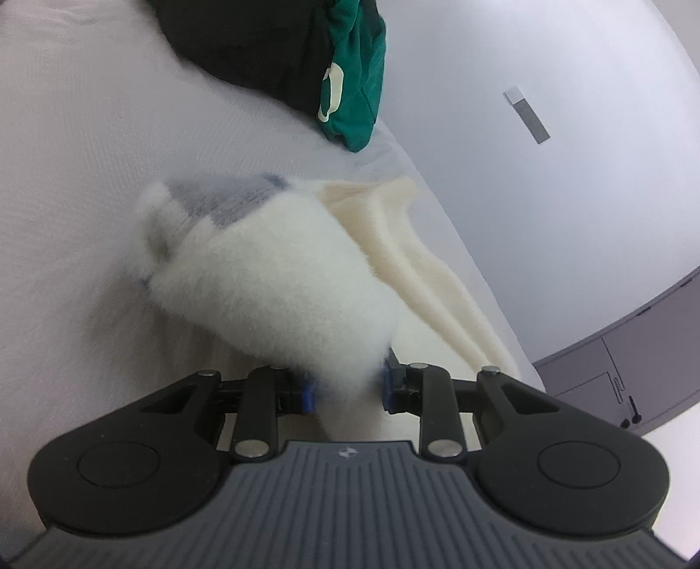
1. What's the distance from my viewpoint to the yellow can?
This image doesn't seem to have a yellow can in it.
